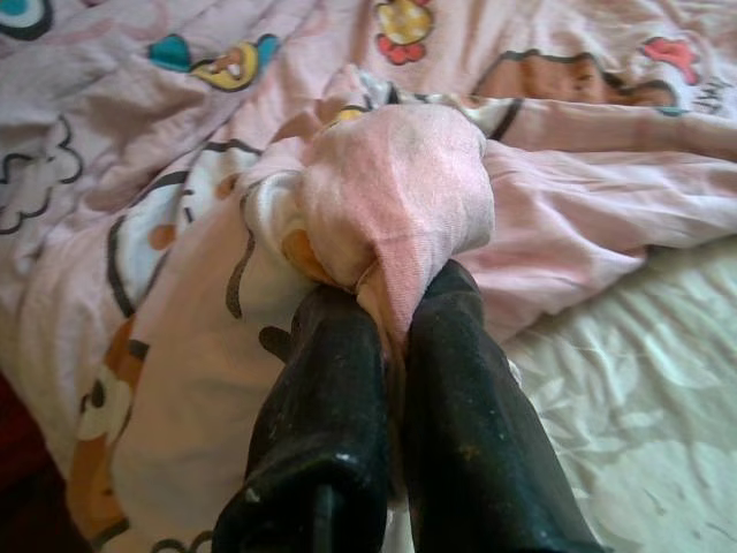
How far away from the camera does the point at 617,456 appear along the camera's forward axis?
304mm

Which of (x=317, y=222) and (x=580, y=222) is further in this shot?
(x=580, y=222)

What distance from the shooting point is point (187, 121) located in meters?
0.413

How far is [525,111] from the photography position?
1.354ft

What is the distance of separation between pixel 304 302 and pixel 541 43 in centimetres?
53.1

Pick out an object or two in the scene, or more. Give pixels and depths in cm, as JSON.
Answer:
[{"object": "blanket", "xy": [392, 196], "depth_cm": 7.7}]

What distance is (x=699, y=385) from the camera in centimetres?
32.6

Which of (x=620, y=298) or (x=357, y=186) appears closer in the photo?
(x=357, y=186)

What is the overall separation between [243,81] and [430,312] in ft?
1.406

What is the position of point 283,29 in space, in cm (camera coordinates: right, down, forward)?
(-8.2, -25.1, 47.3)

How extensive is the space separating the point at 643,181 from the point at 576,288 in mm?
116

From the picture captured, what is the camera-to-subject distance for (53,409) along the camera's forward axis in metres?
0.365

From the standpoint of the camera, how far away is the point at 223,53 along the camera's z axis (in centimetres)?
43.2

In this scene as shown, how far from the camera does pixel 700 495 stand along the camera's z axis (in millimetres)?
289

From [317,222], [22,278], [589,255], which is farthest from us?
[22,278]

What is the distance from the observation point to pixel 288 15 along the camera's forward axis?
48.5 cm

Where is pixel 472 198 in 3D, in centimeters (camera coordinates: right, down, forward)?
(2.0, -1.4, 8.5)

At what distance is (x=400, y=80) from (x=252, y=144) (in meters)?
0.175
